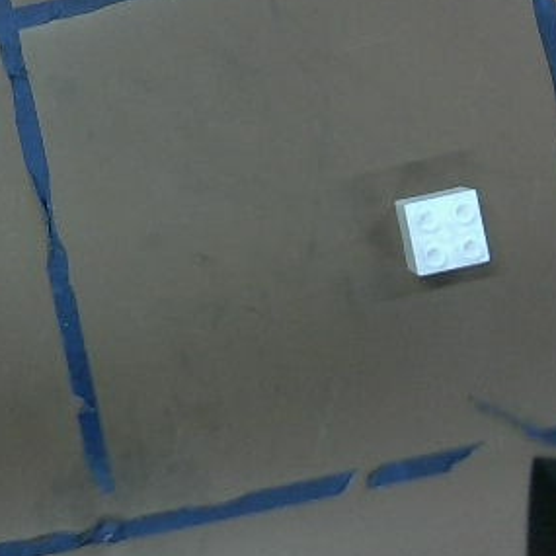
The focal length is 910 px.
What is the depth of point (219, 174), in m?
0.410
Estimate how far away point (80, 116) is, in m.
0.410
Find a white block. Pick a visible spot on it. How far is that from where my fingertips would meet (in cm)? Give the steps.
Where the fingertips would meet: pixel (248, 484), depth ≈ 16.0 cm
White block: pixel (443, 231), depth ≈ 39.0 cm
Forward = object depth - fingertip depth = 39.0 - 16.0 = 23.0 cm
Right of the fingertips ≈ 10.1 cm
Down from the fingertips ≈ -2.6 cm
Distance = √(forward² + right² + down²) = √(23.0² + 10.1² + (-2.6)²) = 25.3 cm
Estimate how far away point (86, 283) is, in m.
0.411
